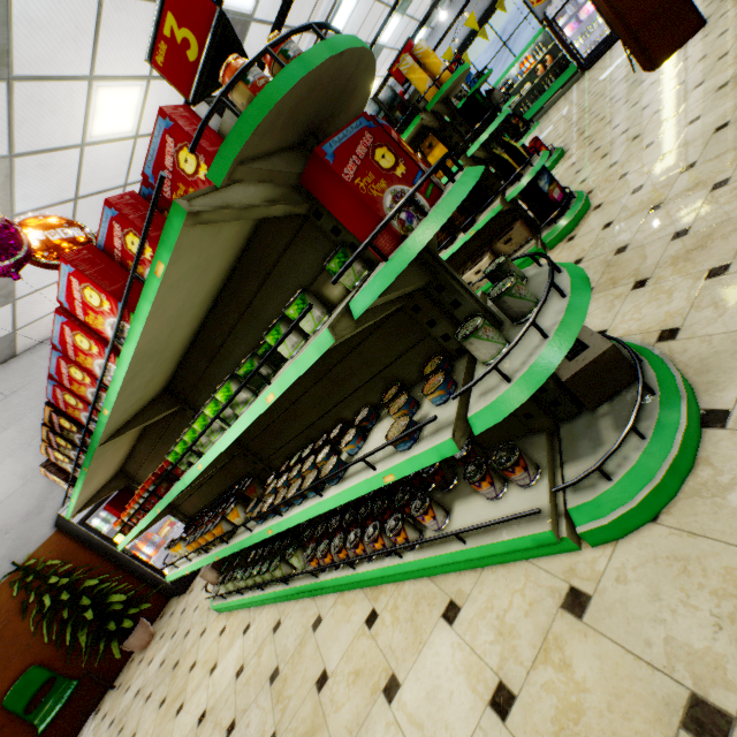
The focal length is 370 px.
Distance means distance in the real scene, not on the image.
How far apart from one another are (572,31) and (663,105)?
37.0 ft

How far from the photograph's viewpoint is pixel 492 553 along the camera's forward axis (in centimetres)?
167

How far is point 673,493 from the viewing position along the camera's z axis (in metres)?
1.35

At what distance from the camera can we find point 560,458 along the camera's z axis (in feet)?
5.78

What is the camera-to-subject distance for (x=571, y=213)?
12.6 ft

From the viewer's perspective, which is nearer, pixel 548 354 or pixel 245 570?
pixel 548 354

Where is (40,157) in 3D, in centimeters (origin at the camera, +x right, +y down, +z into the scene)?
(-389, -251, 438)

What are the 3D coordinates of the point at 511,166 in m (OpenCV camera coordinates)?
(1.50, -2.11, 3.85)

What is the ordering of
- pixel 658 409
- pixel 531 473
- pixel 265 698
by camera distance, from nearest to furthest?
pixel 658 409 < pixel 531 473 < pixel 265 698

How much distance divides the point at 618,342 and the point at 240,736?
10.7ft

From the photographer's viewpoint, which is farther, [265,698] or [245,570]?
[245,570]

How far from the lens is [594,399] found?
67.3 inches

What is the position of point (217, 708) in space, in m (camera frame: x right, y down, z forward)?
(-1.15, 2.59, 2.81)

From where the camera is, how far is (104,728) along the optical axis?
179 inches

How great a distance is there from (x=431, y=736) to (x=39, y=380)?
8.60 m

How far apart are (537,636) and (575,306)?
124cm

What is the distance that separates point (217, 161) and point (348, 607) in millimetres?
2561

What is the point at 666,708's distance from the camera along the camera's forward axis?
1007mm

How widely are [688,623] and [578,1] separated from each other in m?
16.8

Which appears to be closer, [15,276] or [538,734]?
[538,734]

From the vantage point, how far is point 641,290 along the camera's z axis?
230cm

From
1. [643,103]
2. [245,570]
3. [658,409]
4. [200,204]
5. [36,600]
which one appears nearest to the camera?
[200,204]

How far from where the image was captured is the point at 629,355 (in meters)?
1.80
